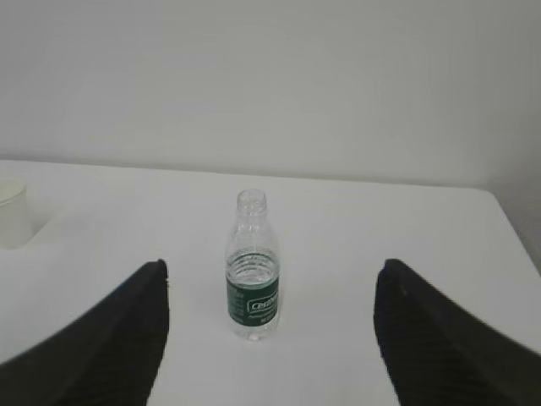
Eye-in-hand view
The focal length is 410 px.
Please give distance of the spot at pixel [30, 330] from the spot at pixel [136, 326]. Use meters. Format: JSON

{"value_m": 0.484}

please estimate depth for the spot at pixel [481, 392]
Use meters. Format: JSON

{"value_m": 0.068}

Which of the spot at pixel [30, 330] and the spot at pixel [166, 392] is the camera farther from? Format: JSON

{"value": "spot at pixel [30, 330]"}

Determine the distance from the spot at pixel [367, 224] to the spot at pixel [143, 44]. Use meters. Format: JSON

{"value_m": 0.467}

Straight-line distance, the spot at pixel [166, 392] to the spot at pixel [481, 392]? Use meters. Format: JSON

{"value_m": 0.414}

Quick one: the spot at pixel [136, 326] or the spot at pixel [521, 285], which is farther out from the camera? Format: JSON

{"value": "spot at pixel [521, 285]"}

Is the spot at pixel [367, 224] in excess of 0.3 m from the lens? Format: JSON

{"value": true}

Find the distance between the spot at pixel [143, 44] and the camera. Use meters. Format: JSON

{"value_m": 0.685}

